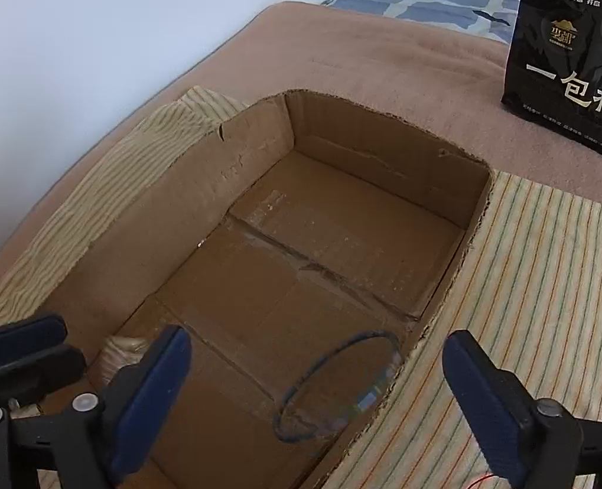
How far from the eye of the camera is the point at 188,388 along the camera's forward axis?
0.646ft

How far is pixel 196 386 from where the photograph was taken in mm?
197

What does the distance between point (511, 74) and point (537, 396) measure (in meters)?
0.280

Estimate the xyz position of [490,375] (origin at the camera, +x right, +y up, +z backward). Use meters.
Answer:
(0.049, -0.035, -0.081)

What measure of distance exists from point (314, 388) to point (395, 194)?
143 mm

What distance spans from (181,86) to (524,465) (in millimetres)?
469

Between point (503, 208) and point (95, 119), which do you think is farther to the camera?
point (95, 119)

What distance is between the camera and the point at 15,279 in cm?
27.6

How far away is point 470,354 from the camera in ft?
0.300

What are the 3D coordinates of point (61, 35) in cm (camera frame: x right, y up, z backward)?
(-26.2, 22.1, -28.0)

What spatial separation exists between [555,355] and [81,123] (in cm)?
49.8

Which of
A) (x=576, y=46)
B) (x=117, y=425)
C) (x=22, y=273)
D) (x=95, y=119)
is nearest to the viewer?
(x=117, y=425)

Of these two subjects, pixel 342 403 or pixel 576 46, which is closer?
pixel 342 403

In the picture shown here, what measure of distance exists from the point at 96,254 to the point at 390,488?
0.211 metres

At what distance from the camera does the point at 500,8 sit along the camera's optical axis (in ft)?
1.605

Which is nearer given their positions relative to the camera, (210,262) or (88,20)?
(210,262)

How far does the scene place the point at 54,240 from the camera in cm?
29.3

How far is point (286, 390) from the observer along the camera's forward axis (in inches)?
7.47

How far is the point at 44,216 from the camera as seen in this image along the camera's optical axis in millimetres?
317

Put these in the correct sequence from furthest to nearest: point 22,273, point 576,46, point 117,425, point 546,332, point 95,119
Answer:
point 95,119 > point 22,273 > point 576,46 > point 546,332 > point 117,425

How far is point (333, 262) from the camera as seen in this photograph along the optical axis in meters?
0.229

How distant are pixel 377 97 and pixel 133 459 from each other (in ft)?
1.162

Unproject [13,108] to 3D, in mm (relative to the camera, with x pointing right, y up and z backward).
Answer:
(-306, 138, -275)
